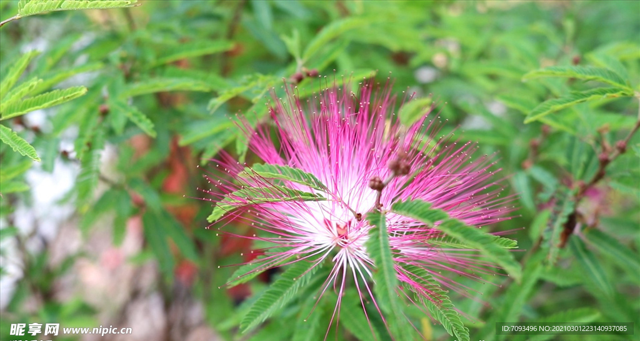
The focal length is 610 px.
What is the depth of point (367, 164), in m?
0.131
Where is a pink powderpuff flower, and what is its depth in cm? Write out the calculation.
Location: (359, 187)
Edges: (215, 161), (510, 210)
Size in the image = √((510 - 215)² + (210 - 161)²) = 299 px
Physical size ≈ 6.5 cm
Distance = focal length · physical size / size in the image = 610 · 6.5 / 299 = 13.3 cm
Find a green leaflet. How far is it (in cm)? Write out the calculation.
Location: (462, 234)
Edges: (399, 202), (520, 268)
Size in the image = √((520 - 399)² + (268 - 202)²) = 138 px
Physical size ≈ 2.4 cm
Distance = focal length · physical size / size in the image = 610 · 2.4 / 138 = 10.6 cm
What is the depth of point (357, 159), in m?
0.135
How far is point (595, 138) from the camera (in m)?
0.161
